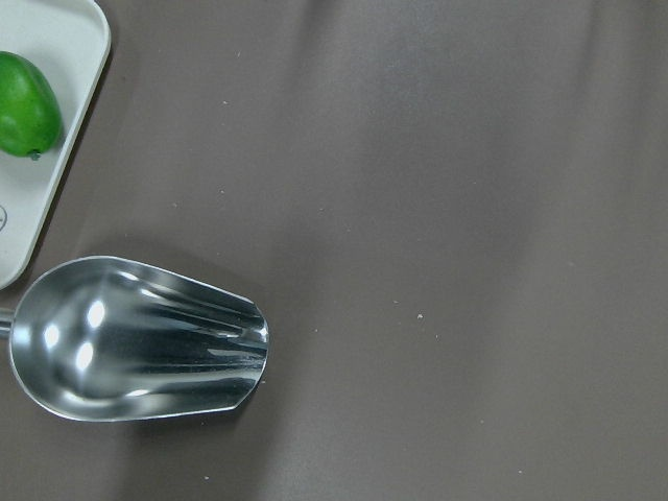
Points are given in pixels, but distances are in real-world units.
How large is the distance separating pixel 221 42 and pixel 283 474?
30.2 centimetres

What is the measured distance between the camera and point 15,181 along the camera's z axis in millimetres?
335

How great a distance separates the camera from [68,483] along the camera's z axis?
1.042 ft

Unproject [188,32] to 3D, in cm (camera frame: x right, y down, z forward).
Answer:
(-10.6, -15.6, 34.7)

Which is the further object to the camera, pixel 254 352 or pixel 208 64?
pixel 208 64

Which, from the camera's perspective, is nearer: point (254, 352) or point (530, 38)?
point (254, 352)

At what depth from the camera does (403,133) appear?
0.340m

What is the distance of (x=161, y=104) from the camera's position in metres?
0.342

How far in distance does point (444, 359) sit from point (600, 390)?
4.21 inches

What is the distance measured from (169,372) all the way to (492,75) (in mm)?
300

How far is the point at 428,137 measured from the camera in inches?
13.37

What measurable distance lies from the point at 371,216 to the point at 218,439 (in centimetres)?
18.1

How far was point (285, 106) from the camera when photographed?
0.342 m

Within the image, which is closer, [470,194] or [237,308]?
[237,308]

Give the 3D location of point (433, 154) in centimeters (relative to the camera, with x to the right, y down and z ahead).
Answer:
(6.9, -6.6, 33.8)

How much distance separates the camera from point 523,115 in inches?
13.42

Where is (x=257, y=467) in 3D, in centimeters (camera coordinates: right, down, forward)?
(-5.2, 14.4, 31.9)

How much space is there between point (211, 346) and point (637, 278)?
29.2 centimetres

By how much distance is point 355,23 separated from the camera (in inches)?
13.68

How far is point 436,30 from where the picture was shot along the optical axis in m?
0.347

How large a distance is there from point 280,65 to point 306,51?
0.021 metres
